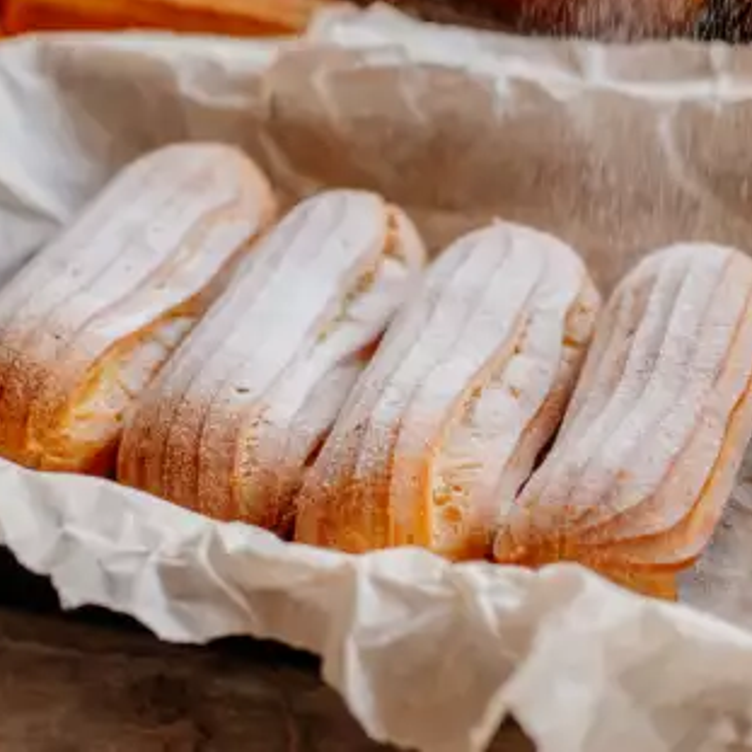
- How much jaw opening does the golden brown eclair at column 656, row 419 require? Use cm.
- 5cm
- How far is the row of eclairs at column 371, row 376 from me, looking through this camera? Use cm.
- 72cm
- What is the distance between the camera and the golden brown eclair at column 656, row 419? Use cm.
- 70cm
